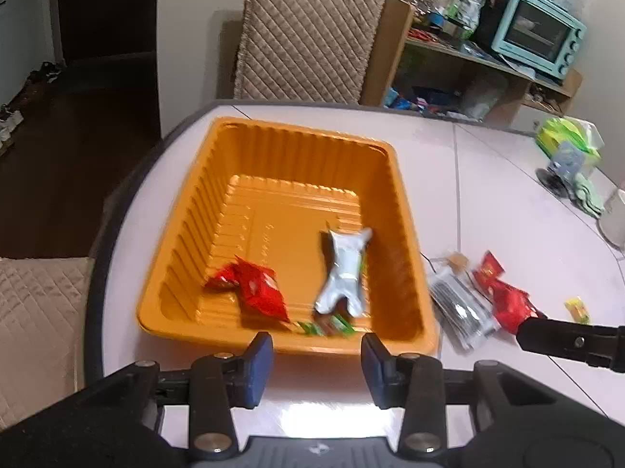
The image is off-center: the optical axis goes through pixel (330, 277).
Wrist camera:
What would the coordinates of the red snack packet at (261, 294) be in the camera's reference frame (x right, y down, z forward), in meters?
=> (-0.045, 0.034, 0.285)
